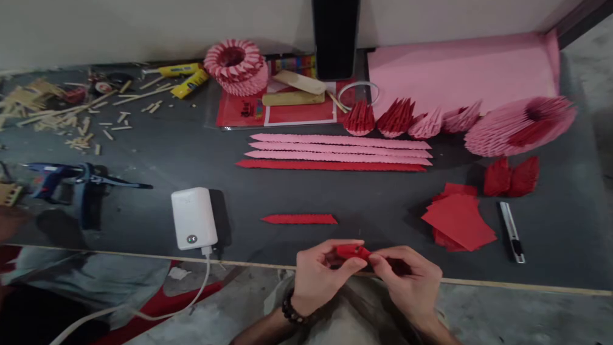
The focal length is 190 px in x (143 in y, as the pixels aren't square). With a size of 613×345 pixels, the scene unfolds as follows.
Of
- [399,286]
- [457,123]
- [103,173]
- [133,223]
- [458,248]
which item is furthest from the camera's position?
[103,173]

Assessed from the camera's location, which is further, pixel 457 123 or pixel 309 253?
pixel 457 123

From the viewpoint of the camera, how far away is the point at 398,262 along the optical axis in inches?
10.23

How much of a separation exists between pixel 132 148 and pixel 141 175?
93 mm

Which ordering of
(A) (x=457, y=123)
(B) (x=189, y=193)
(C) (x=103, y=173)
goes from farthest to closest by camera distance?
(C) (x=103, y=173), (B) (x=189, y=193), (A) (x=457, y=123)

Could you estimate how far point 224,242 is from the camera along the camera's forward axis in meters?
0.371

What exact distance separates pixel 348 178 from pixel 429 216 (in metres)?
0.162

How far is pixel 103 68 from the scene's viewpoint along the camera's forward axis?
557 mm

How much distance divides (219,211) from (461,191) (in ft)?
1.519

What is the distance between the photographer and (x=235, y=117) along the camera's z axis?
0.454m

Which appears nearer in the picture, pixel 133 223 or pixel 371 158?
pixel 371 158

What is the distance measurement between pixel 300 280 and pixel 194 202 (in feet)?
0.902

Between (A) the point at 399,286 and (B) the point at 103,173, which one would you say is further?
(B) the point at 103,173

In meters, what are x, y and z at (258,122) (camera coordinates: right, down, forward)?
(-0.101, -0.138, 0.439)

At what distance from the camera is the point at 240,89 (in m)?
0.444

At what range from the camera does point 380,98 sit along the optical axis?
0.406 meters

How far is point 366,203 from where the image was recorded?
0.343 metres

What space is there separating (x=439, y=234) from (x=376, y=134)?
0.863 ft

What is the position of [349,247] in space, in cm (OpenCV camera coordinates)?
(6.1, 14.3, 25.8)

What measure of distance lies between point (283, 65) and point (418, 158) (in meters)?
0.395

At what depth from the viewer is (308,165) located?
385 millimetres

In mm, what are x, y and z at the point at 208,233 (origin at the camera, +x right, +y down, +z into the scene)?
(-187, 157, 363)

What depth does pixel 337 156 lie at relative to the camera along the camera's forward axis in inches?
14.90
